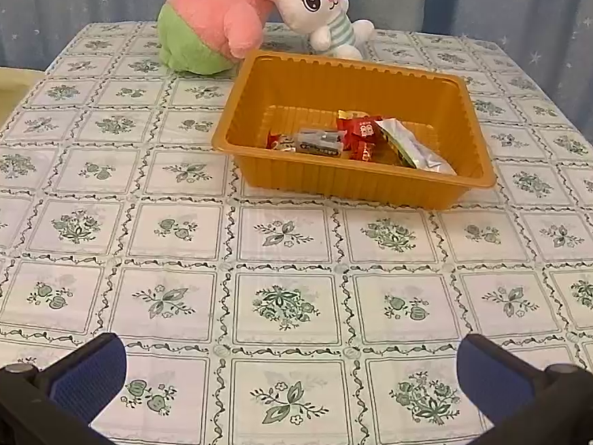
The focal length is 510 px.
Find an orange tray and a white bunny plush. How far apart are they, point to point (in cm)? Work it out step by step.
Orange tray: pixel (281, 92), depth ≈ 62.1 cm
White bunny plush: pixel (311, 7), depth ≈ 66.1 cm
Offset in the image plane ≈ 14.1 cm
Depth offset = 66.1 - 62.1 = 4.0 cm
Total distance = sqrt(offset in the image plane^2 + depth offset^2) = sqrt(14.1^2 + 4.0^2) = 14.7 cm
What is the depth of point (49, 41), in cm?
114.5
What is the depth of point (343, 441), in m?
0.322
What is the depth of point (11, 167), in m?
0.513
